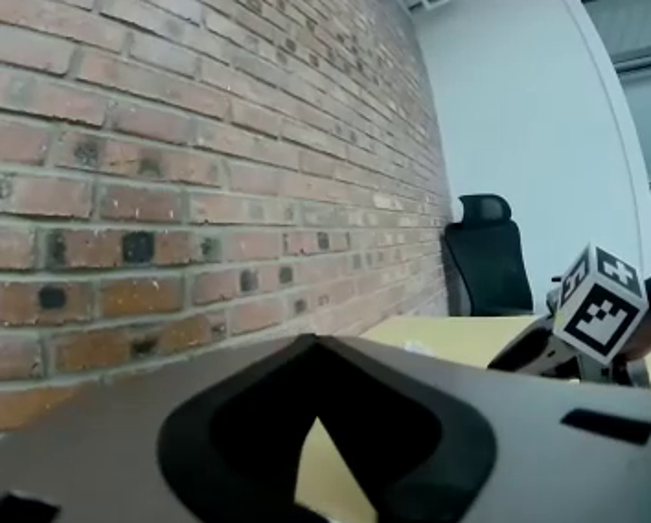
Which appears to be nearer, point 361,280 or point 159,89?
point 159,89

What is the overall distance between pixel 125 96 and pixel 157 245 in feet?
0.69

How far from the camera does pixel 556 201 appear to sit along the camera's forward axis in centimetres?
129.9

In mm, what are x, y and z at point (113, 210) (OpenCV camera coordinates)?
(-259, -52, 284)

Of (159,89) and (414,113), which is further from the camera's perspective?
(414,113)

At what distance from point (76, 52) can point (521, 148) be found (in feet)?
6.29

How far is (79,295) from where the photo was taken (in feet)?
0.84

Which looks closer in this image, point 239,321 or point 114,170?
point 114,170

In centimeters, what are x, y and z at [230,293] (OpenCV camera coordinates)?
(-14.7, 5.3, 42.4)

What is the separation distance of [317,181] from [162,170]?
34.2 cm

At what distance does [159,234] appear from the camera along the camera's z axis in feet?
1.09

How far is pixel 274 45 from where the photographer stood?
486mm

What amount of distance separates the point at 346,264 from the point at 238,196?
13.13 inches

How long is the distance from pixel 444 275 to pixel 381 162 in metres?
0.78

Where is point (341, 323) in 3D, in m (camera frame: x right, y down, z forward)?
(0.036, 0.145, 0.656)

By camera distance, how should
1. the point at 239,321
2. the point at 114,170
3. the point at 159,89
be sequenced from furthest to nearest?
1. the point at 239,321
2. the point at 159,89
3. the point at 114,170

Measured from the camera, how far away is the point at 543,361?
24.8 centimetres

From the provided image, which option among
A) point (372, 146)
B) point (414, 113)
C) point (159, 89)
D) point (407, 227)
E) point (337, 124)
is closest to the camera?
point (159, 89)

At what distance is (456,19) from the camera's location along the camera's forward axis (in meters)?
1.39

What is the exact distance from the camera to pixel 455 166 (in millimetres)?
1602

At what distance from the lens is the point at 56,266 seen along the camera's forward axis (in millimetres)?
235

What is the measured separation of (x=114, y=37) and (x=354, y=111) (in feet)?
2.10

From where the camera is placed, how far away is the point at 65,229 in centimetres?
24.1
